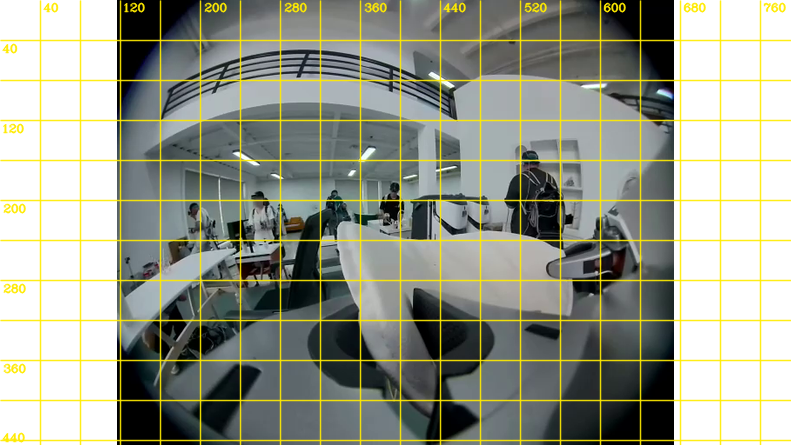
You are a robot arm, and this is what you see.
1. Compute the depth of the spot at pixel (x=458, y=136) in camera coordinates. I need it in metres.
2.40 metres
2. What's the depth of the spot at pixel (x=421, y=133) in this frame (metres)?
2.12 metres
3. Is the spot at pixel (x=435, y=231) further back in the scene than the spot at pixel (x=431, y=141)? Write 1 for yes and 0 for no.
0
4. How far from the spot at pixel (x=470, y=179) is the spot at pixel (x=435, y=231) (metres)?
1.63 metres
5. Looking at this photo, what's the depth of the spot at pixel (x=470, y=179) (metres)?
2.39 metres
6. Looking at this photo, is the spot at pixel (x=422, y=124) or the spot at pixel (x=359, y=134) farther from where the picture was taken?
The spot at pixel (x=359, y=134)
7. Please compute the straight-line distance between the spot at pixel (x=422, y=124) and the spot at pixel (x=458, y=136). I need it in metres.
1.02 metres
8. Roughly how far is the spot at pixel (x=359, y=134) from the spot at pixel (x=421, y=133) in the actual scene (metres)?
1.51 metres
